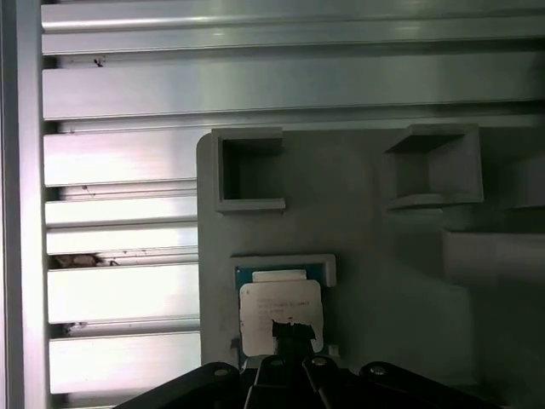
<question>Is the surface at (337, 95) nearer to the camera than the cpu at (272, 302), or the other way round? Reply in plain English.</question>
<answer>The cpu at (272, 302) is nearer.</answer>
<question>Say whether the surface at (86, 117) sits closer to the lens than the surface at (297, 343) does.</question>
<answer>No.</answer>
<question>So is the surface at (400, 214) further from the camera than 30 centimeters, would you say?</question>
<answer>No.</answer>
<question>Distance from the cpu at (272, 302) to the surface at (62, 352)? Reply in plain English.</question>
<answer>Just about 13 centimeters.</answer>
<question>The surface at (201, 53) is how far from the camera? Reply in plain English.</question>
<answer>20 centimeters or so.</answer>
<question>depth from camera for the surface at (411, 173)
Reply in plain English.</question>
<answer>Maybe 19 centimeters.</answer>
